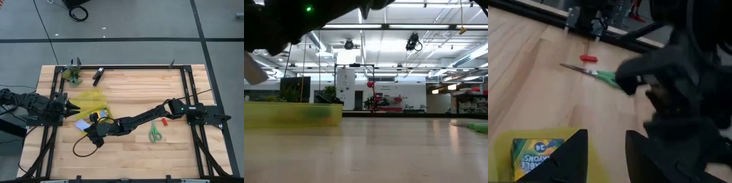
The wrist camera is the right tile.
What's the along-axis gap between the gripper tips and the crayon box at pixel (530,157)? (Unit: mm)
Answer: 146 millimeters
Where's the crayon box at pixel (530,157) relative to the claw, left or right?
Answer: left
